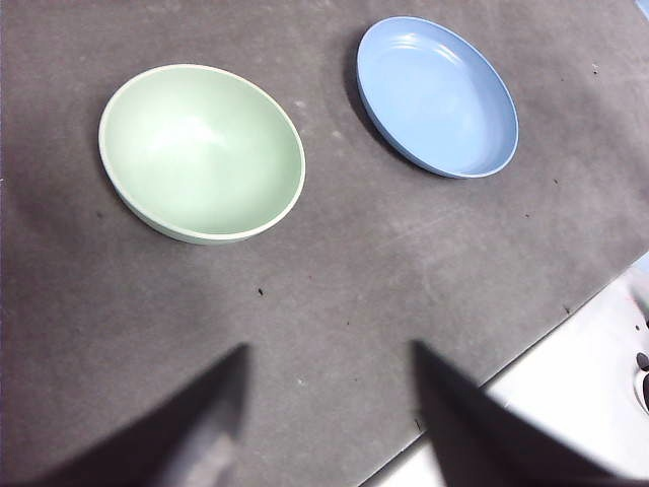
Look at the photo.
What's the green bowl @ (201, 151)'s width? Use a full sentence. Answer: The true width of the green bowl @ (201, 151) is 13.3 cm.
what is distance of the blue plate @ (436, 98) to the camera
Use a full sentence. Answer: The estimated depth of the blue plate @ (436, 98) from the camera is 50.9 cm.
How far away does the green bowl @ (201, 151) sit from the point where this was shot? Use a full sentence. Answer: Looking through the camera, the green bowl @ (201, 151) is about 36.2 cm away.
